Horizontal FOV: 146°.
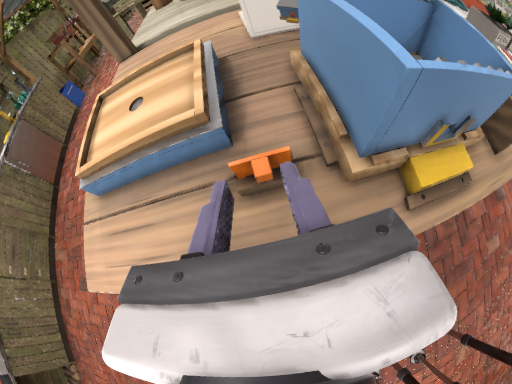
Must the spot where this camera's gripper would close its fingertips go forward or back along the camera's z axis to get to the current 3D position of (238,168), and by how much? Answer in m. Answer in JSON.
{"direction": "forward", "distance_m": 0.044}

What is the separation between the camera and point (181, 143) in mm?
230

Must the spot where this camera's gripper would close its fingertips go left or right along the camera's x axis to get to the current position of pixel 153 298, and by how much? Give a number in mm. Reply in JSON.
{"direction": "left", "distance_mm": 36}

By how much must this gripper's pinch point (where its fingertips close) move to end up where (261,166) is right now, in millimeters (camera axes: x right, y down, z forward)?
(5, -16, 29)

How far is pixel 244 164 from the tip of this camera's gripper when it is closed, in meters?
0.044

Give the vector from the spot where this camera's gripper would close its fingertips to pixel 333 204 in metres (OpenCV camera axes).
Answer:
(0.089, 0.021, 0.065)

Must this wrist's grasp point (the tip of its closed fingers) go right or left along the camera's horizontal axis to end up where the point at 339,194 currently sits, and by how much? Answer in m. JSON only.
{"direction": "right", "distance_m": 0.097}

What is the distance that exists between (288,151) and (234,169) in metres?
0.056

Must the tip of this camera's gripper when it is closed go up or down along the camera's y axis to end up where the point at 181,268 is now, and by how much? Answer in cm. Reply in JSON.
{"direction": "down", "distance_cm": 3.5}

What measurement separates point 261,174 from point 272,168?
0.125 ft

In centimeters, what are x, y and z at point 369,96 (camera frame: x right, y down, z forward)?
(9.3, -7.8, 13.2)

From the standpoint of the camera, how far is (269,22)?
311 millimetres

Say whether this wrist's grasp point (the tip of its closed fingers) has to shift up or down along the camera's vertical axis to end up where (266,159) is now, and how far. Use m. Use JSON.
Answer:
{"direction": "up", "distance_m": 0.023}

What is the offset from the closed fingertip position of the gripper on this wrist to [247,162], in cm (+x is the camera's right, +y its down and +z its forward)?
(-0.8, -2.1, 3.6)

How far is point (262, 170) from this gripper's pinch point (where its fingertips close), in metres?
0.031

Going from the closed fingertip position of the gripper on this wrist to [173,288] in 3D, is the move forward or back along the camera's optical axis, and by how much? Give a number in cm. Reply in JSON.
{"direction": "back", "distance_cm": 9.3}

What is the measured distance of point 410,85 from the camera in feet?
0.296

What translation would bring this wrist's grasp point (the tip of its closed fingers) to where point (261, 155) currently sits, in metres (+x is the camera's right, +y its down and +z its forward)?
(0.005, -0.027, 0.032)

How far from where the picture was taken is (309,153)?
9.46 inches

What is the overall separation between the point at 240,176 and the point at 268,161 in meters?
0.046
